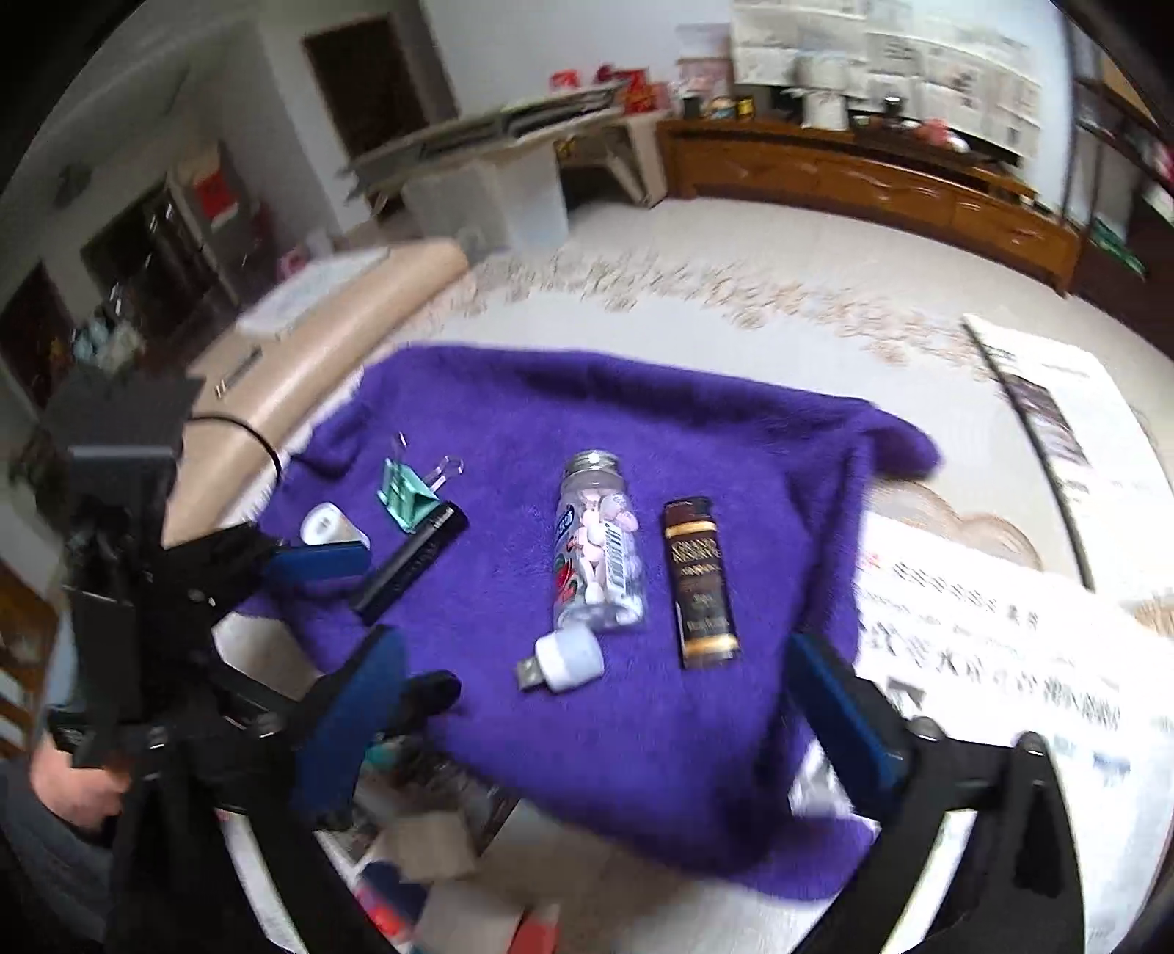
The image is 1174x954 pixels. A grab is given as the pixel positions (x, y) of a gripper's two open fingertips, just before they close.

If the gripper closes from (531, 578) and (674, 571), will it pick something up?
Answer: Yes

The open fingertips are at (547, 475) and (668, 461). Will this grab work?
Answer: No

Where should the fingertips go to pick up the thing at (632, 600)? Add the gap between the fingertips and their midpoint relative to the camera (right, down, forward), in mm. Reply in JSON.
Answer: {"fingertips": [[536, 569], [670, 584]], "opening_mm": 61, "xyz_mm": [2, 33, 196]}

